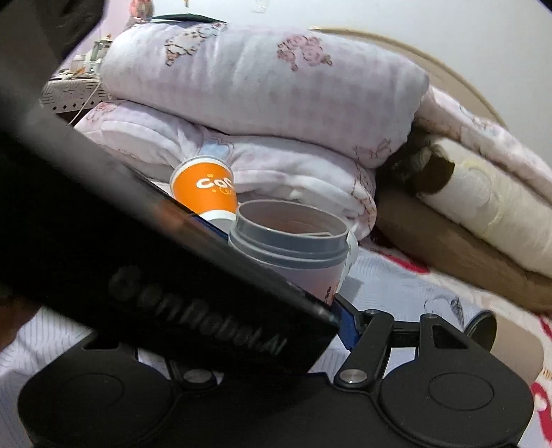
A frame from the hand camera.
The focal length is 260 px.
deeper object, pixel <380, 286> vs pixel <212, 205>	Pixel <380, 286>
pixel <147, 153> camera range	0.421 meters
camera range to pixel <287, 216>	0.132 meters
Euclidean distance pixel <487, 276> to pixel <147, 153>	0.709 meters
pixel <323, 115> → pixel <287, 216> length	0.272 meters
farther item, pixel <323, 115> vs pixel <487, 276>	Pixel <487, 276>
